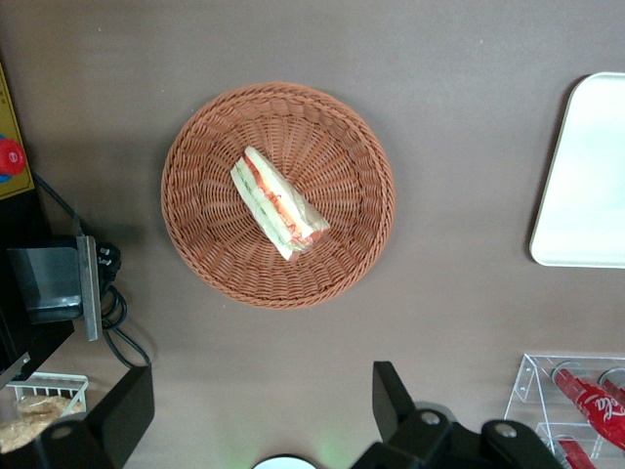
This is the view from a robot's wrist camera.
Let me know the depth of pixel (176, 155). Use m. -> Roughly 0.448 meters from the viewpoint.
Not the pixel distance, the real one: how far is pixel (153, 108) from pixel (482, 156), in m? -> Just about 0.440 meters.
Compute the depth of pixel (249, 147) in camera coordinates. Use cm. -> Depth: 46.9 centimeters.
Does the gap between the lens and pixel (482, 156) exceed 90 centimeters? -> No.
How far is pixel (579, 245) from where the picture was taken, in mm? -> Approximately 559 millimeters.
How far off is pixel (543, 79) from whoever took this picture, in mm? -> I'd say 479 millimeters.
